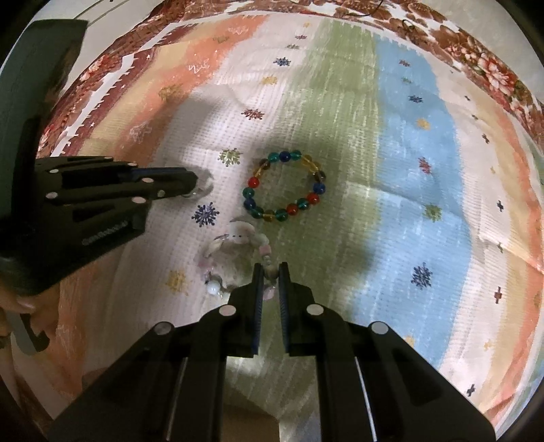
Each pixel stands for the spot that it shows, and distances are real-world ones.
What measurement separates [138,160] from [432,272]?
310 millimetres

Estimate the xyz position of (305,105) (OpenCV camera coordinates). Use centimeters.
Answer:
(3.6, -12.2, 19.7)

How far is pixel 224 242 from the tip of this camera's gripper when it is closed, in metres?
0.049

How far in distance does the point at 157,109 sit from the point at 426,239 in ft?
1.080

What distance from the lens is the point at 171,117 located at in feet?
0.665

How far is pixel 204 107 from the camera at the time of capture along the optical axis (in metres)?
0.203

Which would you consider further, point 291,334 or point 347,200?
point 347,200

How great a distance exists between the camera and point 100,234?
0.206 feet

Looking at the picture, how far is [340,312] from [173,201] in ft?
0.543

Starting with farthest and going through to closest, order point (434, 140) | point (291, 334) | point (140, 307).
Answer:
point (434, 140)
point (140, 307)
point (291, 334)

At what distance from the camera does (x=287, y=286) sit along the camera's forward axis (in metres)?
0.097

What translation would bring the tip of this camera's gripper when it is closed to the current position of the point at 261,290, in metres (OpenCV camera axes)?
(-0.006, -0.002, -0.032)

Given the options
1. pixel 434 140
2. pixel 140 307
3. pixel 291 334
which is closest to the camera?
pixel 291 334

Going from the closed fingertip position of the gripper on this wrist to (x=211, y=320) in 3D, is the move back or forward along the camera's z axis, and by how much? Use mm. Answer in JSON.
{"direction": "back", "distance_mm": 57}

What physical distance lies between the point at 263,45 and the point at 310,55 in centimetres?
8.1

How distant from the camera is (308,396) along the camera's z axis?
0.384 feet

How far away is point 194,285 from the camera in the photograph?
14.8 cm

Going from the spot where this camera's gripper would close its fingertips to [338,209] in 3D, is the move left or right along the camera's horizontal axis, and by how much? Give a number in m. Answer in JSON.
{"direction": "right", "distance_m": 0.052}

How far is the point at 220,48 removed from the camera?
249 mm

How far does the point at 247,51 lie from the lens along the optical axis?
0.240 meters

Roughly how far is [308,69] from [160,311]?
0.315 m

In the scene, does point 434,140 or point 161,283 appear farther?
point 434,140

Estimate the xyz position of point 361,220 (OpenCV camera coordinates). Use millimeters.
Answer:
(72, 0, 157)

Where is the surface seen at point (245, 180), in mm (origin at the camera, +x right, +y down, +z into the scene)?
(-22, -33, 173)

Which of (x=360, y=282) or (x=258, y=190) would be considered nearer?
(x=360, y=282)

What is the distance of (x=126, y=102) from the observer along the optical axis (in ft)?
0.755

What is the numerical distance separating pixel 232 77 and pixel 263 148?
0.432 ft
